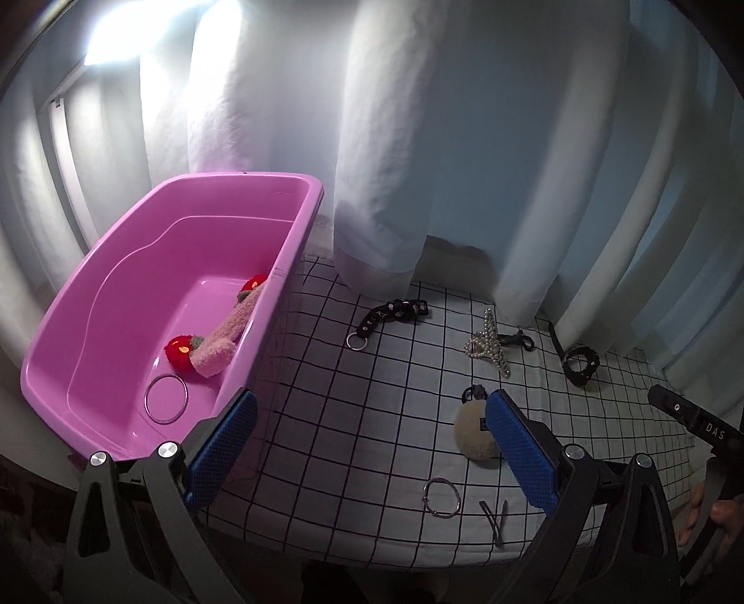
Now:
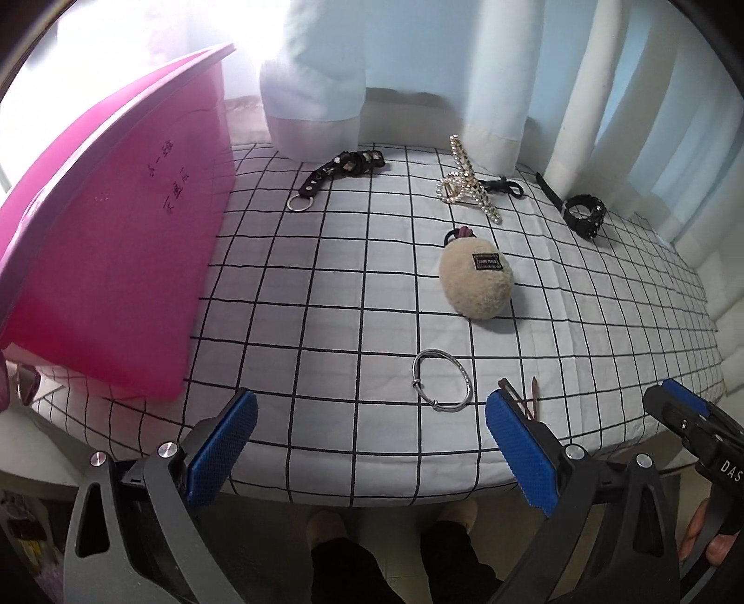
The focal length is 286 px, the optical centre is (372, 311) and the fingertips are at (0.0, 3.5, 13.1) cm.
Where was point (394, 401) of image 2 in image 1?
[408, 508]
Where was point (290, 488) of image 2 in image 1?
[329, 553]
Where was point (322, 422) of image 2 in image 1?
[358, 515]
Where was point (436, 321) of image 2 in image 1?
[445, 458]
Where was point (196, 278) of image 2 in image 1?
[271, 392]
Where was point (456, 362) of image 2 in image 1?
[453, 486]
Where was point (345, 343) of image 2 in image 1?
[381, 466]
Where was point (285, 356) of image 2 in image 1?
[338, 469]
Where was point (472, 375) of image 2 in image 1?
[462, 496]
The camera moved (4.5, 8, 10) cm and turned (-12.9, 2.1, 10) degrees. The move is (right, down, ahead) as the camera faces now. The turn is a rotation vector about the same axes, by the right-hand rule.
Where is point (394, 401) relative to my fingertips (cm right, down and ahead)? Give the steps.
Match in image 1: (408, 508)
Lens distortion: too large to triangulate
Depth by eye ≈ 20.6 cm
Right of the camera ≈ 1.6 cm
Down from the camera ≈ 6.7 cm
From the fingertips = (right, down, depth) - fingertips = (1.6, 6.7, 20.6) - (0.0, 3.5, 13.1) = (1.6, 3.2, 7.5) cm
Would the fingertips close on that exact spot? no
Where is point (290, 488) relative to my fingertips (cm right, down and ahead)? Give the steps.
Match in image 1: (329, 553)
Lens distortion: too large to triangulate
Depth by eye ≈ 17.3 cm
Right of the camera ≈ -6.0 cm
Down from the camera ≈ 12.9 cm
From the fingertips = (right, down, depth) - fingertips = (-6.0, 12.9, 17.3) - (0.0, 3.5, 13.1) = (-6.0, 9.4, 4.2) cm
Would the fingertips close on that exact spot? no
